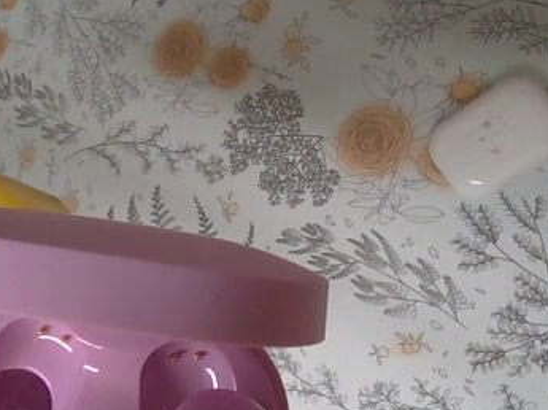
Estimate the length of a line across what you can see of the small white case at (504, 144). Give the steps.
Actual span ≈ 4.2 cm
Edge pixels: (475, 102), (525, 174)
Span in the image = sqrt((525 - 475)^2 + (174 - 102)^2) = 88 px
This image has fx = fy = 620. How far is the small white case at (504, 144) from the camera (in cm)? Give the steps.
Distance from the camera = focal length * actual span / span in the image = 620 * 4.2 / 88 = 29.6 cm
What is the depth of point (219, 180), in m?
0.38
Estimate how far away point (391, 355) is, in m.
0.32
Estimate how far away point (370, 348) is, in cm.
32.6
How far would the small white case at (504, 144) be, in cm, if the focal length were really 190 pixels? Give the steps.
Distance from the camera = focal length * actual span / span in the image = 190 * 4.2 / 88 = 9.1 cm
